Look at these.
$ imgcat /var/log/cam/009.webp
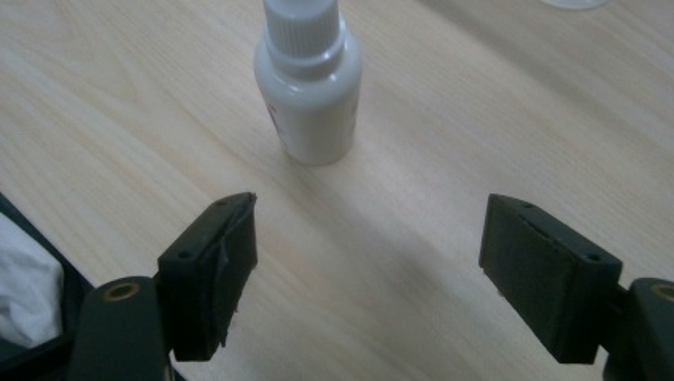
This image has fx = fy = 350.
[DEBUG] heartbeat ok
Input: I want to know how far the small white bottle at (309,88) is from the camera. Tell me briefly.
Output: Roughly 3.6 inches from the viewpoint.
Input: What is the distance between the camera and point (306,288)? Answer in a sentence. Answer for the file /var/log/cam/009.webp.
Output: Point (306,288) sits about 5.1 inches away.
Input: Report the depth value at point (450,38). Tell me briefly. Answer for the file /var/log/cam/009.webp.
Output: Depth: 5.9 inches.
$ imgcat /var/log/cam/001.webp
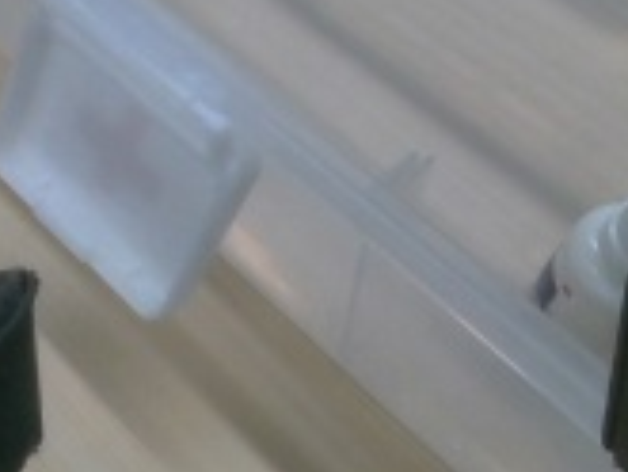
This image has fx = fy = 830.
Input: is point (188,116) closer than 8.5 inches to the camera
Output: yes
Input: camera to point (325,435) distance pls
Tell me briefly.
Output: Depth: 9.1 inches.
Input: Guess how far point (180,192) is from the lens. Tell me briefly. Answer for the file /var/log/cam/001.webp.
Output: 7.1 inches or so.
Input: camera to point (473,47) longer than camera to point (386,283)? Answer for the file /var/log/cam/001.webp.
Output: yes
